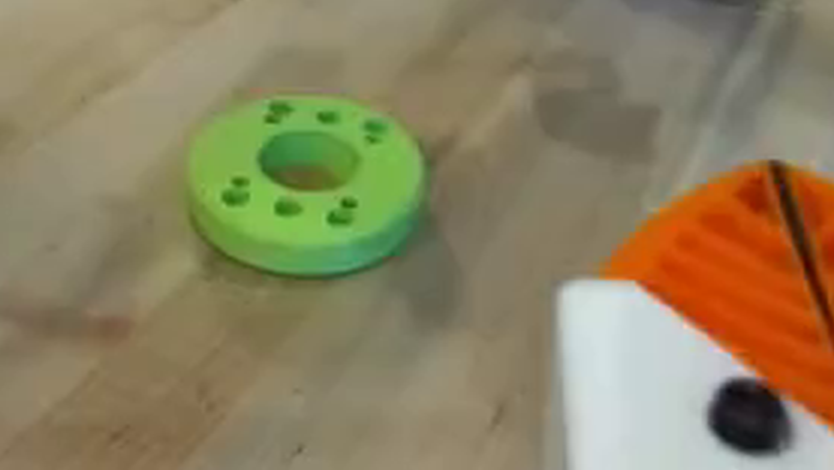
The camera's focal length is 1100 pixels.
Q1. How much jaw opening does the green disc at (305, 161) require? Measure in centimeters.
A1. That'd be about 8.5 centimeters.

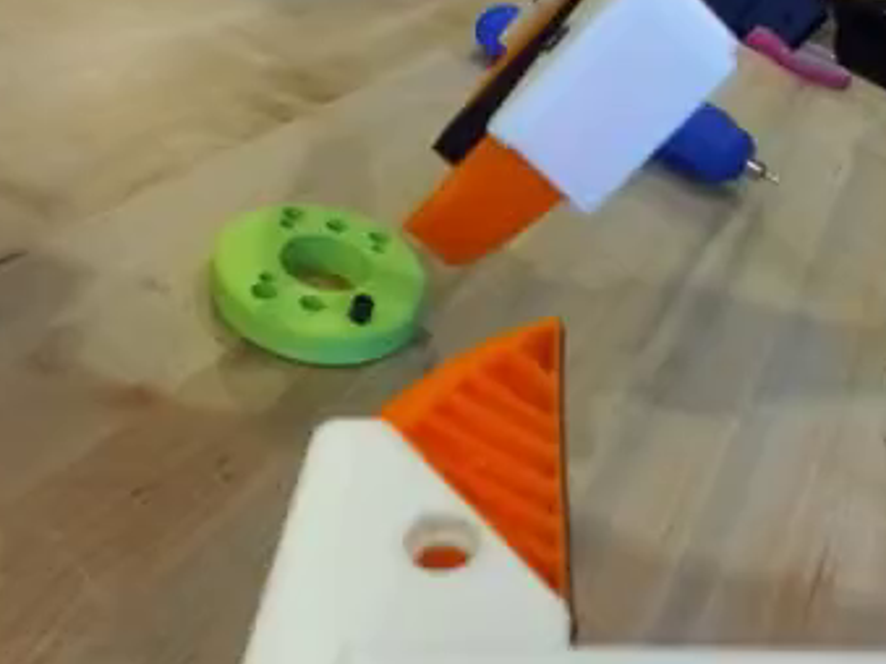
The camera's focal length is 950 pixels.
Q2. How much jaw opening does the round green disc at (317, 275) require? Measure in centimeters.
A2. That'd be about 8.5 centimeters.

